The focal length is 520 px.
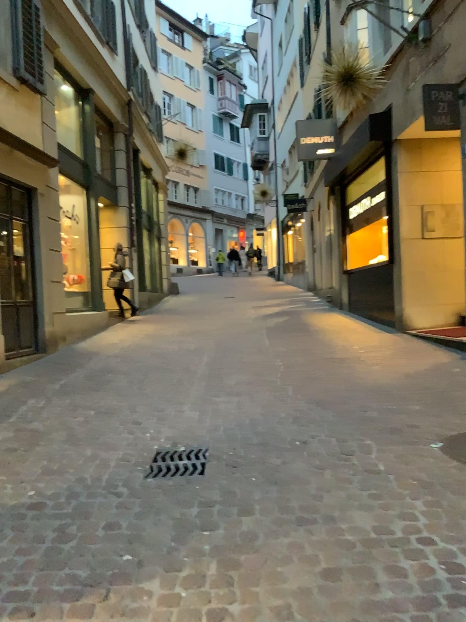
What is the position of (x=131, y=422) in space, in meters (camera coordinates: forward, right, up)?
(4.07, -0.79, -0.93)

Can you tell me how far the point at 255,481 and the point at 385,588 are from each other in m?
1.08

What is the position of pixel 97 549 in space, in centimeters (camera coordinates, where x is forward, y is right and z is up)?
(231, -60, -109)

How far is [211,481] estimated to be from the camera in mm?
2973

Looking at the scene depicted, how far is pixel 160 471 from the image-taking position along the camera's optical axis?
10.3 feet

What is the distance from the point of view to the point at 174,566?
2.17 m

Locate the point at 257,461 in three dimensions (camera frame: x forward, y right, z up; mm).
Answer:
(3217, 157, -978)

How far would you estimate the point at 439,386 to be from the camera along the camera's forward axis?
457cm

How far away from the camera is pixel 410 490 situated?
8.96 ft

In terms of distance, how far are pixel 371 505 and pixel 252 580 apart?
0.83 metres

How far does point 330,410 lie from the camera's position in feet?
13.6

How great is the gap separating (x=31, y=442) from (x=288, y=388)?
2299mm

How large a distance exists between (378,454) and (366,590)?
1343 millimetres

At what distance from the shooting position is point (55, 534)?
2.44m

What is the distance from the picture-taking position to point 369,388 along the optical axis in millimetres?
4688

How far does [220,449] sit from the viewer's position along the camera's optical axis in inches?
136
